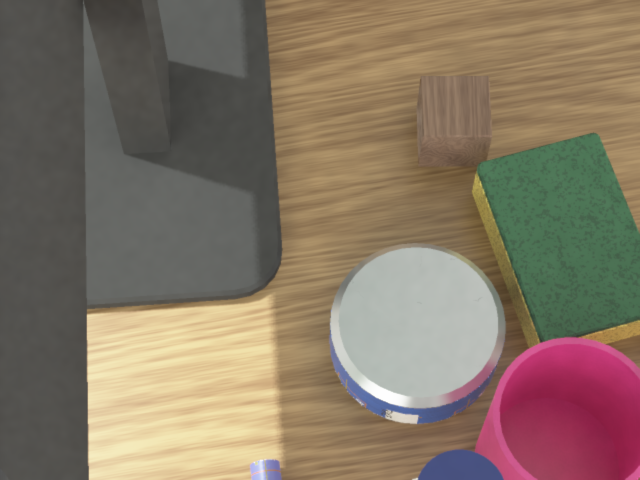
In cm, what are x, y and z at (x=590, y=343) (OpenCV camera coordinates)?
(12.0, 4.6, 65.6)

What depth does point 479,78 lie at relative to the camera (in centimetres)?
76.5

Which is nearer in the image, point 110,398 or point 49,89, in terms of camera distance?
point 49,89

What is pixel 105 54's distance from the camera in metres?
0.682

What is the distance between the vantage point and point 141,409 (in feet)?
2.400

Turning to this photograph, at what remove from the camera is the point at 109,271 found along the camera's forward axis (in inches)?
29.51

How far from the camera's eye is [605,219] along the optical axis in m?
0.738

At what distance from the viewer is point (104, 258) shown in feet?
2.469

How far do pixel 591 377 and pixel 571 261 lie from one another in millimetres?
67

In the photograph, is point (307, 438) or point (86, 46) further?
point (86, 46)

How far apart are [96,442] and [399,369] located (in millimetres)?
154

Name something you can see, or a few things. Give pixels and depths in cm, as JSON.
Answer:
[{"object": "can", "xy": [416, 333], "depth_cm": 71.0}, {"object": "sponge", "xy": [563, 240], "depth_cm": 73.3}]

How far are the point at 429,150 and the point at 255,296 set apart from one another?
0.386 feet

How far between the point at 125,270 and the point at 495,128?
0.212 metres

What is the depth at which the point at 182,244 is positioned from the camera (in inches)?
29.75

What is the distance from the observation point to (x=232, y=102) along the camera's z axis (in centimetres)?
78.8

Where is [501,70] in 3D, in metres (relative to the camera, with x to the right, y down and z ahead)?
(0.099, -0.093, 0.808)
